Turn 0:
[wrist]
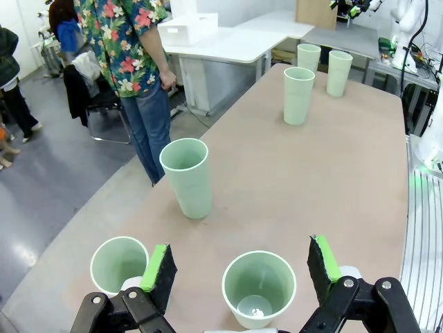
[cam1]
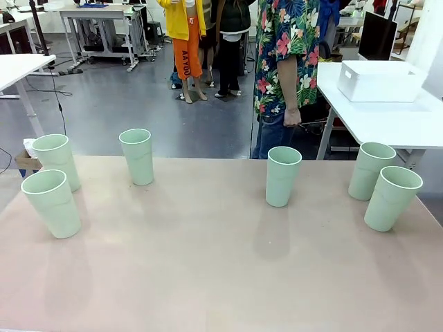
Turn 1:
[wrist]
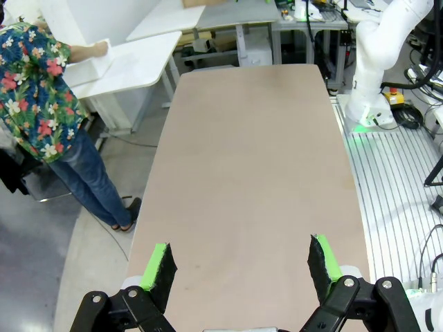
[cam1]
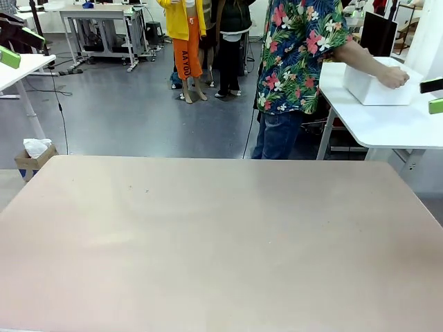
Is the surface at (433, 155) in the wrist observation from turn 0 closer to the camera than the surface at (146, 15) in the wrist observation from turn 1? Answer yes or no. yes
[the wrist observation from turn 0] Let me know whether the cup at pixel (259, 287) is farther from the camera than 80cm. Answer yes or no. no
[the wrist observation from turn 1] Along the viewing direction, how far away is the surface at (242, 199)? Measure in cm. 66.0cm
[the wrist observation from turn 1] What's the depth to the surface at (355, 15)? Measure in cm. 154.4cm
